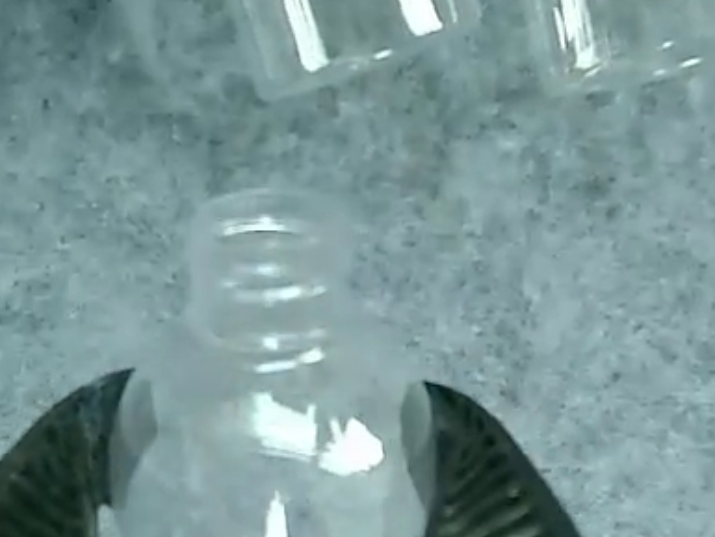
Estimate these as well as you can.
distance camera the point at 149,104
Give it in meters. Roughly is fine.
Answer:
roughly 0.16 m
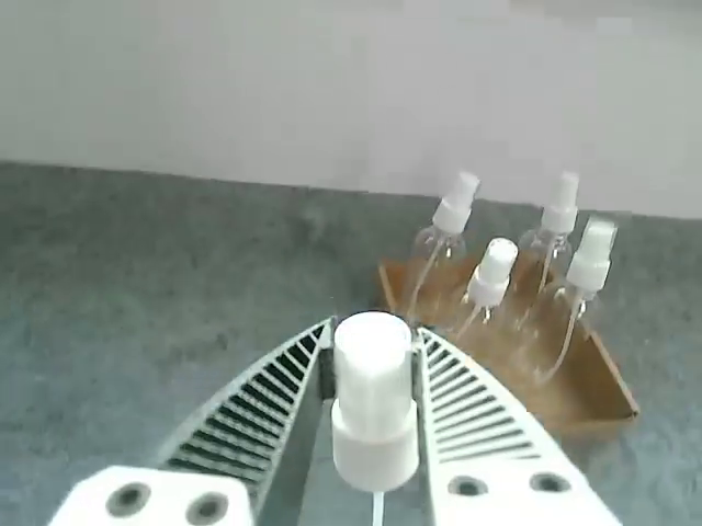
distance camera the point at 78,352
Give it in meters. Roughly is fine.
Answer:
roughly 0.38 m
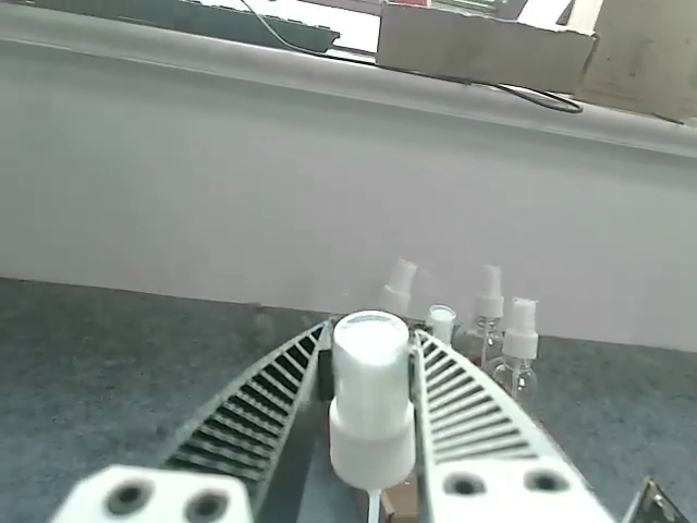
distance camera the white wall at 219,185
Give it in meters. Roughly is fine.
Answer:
roughly 0.49 m
